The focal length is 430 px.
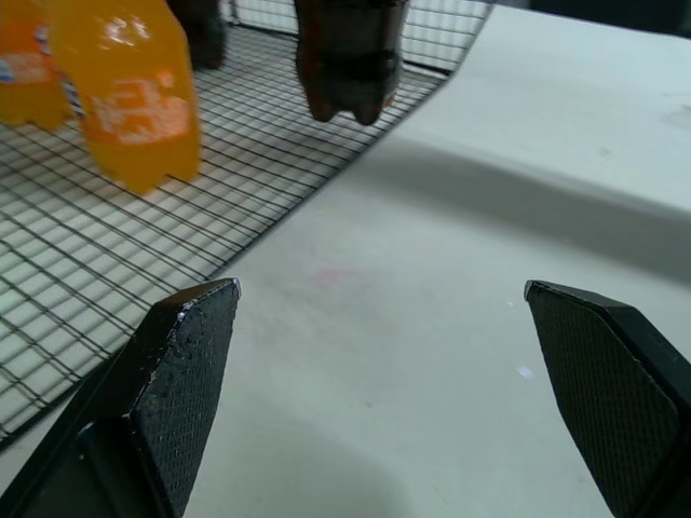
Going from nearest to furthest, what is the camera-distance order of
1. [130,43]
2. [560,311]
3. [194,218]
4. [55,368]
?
1. [560,311]
2. [55,368]
3. [130,43]
4. [194,218]

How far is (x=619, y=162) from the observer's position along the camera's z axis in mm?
292

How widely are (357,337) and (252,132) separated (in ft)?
0.60

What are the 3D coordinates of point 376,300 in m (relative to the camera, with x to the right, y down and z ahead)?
(0.014, 0.017, 0.189)

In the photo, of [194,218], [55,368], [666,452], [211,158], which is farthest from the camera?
[211,158]

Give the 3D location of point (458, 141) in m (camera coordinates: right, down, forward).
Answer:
(0.080, -0.085, 0.300)

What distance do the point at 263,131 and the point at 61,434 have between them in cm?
26.6

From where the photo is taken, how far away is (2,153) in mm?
255

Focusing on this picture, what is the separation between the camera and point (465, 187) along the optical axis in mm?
258

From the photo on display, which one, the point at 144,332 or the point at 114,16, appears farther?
the point at 114,16

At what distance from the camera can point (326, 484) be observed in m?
0.13

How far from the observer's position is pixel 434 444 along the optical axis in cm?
14.3

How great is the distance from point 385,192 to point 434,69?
7.96 inches

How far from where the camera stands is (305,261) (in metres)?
0.20

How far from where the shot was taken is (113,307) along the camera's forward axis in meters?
0.18

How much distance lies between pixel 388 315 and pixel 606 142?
0.802ft

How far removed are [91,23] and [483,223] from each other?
0.21 metres

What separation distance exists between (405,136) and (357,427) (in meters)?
0.21

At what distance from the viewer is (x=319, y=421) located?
0.15 m

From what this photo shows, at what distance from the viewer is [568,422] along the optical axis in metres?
0.09

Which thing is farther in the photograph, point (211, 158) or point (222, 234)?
point (211, 158)

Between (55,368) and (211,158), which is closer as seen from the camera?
(55,368)

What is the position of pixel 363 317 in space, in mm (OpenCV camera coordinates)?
(8, 24, 182)
